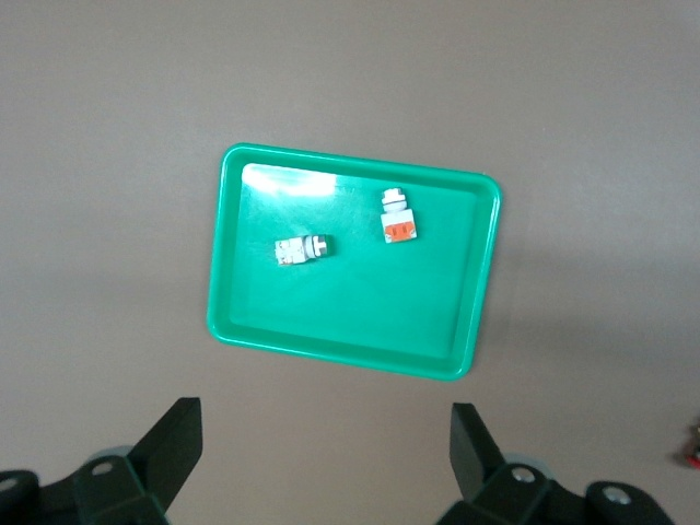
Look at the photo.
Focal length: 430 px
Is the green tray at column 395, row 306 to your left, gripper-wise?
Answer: No
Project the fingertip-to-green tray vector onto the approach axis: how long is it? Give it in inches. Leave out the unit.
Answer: 14.8
